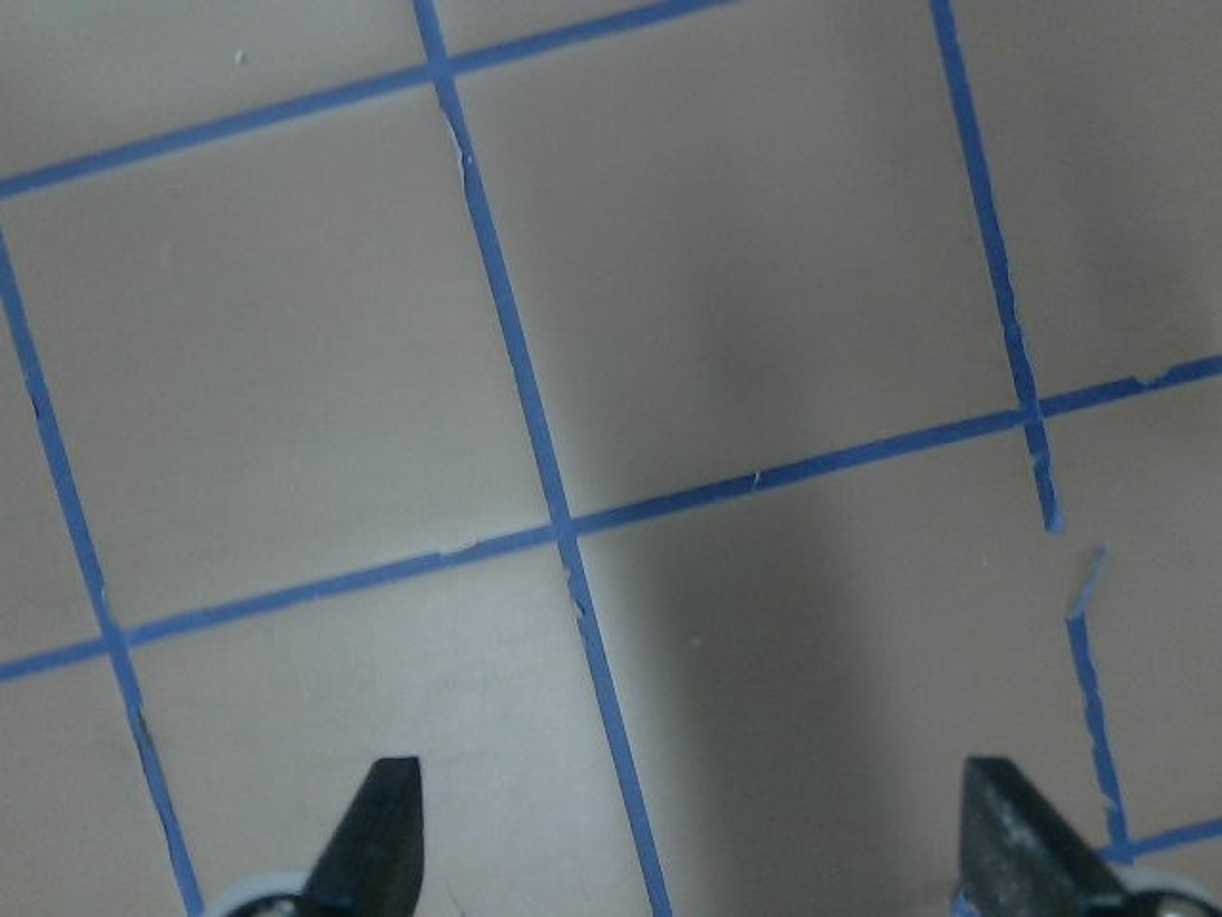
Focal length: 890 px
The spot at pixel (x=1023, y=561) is 0.0 inches above the work surface.
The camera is 17.6 inches above the work surface.
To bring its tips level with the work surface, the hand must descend 11.5 inches.
